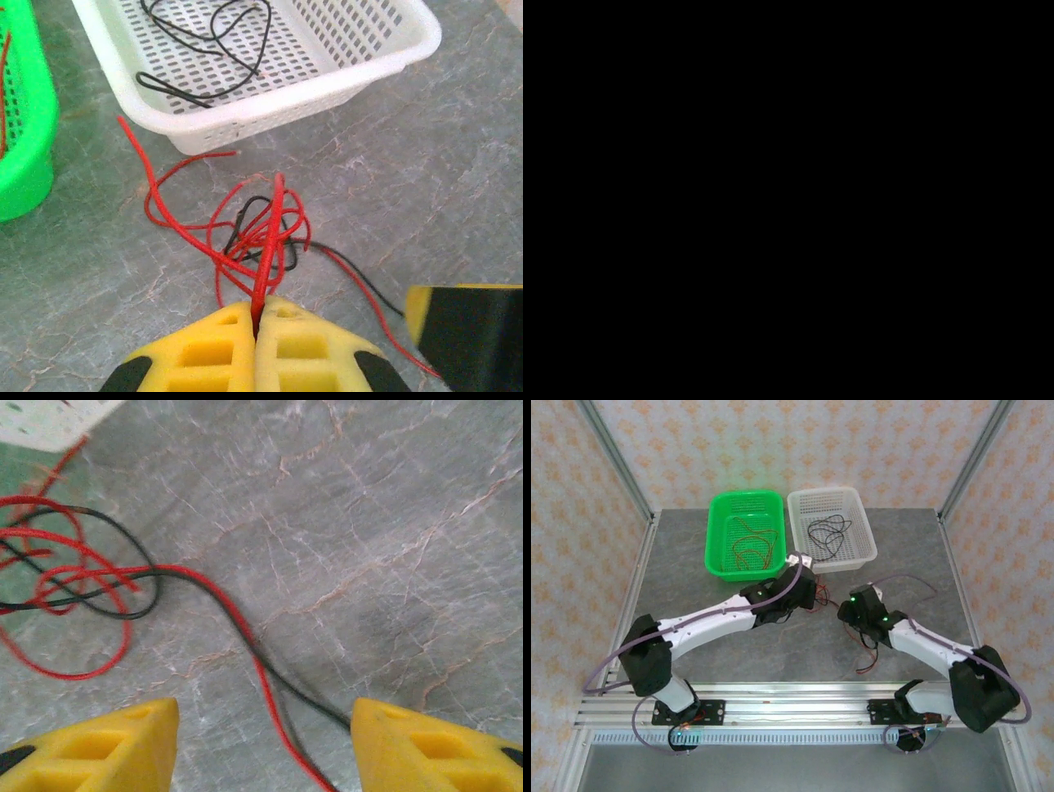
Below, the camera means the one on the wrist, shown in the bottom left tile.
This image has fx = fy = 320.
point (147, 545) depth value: 0.185 m
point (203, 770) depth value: 0.158 m
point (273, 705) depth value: 0.148 m
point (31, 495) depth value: 0.227 m
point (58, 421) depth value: 0.182 m
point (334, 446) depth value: 0.149 m
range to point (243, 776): 0.150 m
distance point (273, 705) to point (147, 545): 0.114 m
